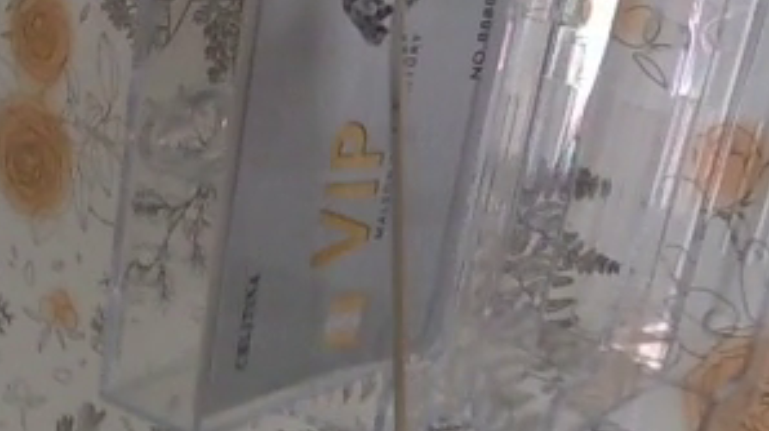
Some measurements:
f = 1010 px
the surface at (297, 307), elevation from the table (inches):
3.4
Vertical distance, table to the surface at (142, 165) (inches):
0.0
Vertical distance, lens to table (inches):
8.8
